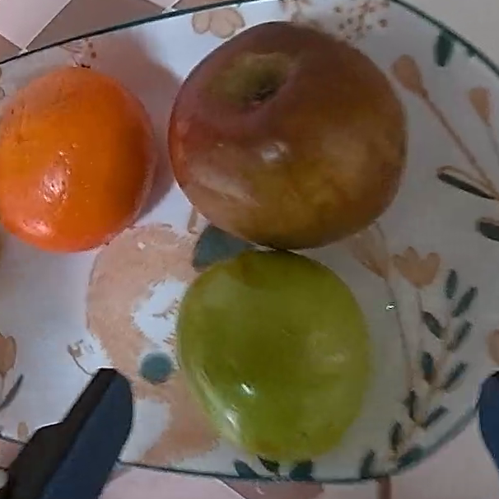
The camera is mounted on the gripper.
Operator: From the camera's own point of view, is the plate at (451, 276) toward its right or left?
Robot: right
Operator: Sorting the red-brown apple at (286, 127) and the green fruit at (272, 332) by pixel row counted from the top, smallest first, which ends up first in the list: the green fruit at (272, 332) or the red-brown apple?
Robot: the red-brown apple
